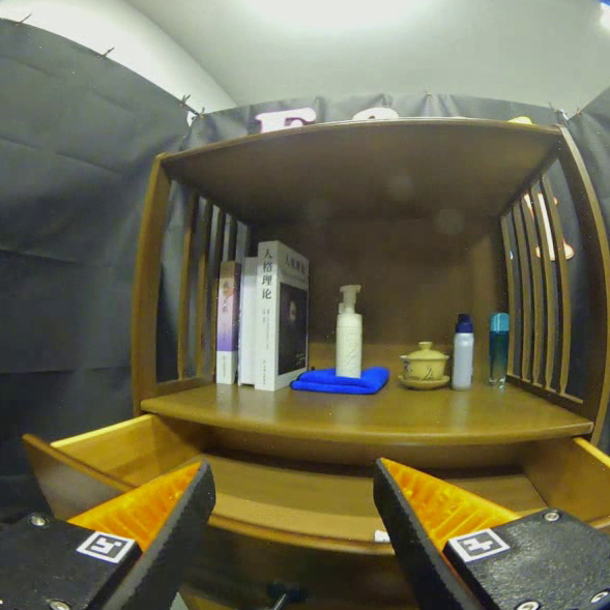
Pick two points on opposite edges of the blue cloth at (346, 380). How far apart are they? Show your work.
Actual span ≈ 14.9 cm
Opposite edges: (294, 380), (387, 380)
Span in pixels = 387 - 294 = 93 px
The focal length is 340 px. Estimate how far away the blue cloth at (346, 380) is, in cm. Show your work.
Distance from the camera = focal length × actual span / span in pixels = 340 × 14.9 / 93 = 54.5 cm
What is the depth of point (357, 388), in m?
0.489
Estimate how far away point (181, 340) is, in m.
0.487
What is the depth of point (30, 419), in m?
0.713
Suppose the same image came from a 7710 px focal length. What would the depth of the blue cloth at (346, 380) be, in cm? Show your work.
Distance from the camera = focal length × actual span / span in pixels = 7710 × 14.9 / 93 = 1235.3 cm
